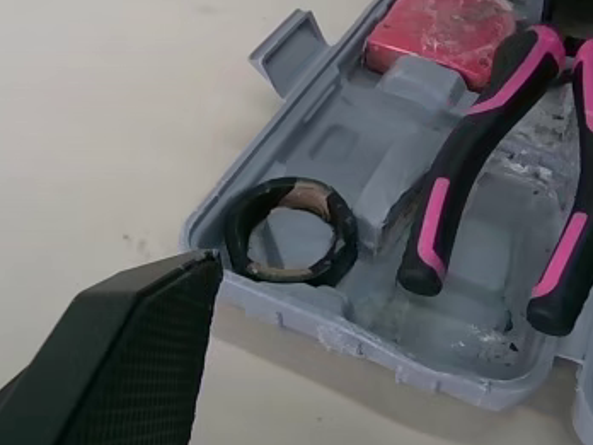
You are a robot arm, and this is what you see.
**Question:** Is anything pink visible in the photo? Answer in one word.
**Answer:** Yes

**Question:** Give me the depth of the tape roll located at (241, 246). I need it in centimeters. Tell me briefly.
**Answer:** Roughly 22 centimeters from the viewpoint.

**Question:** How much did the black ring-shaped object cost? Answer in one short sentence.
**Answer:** I can't tell its price from the photo.

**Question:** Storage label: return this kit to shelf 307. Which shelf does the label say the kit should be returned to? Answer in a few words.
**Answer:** Shelf 307

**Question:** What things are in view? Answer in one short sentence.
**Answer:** There is an open grey case holding a black tape roll, a red object and a tool with black-and-pink handles, plus a black gripper finger at the edge.

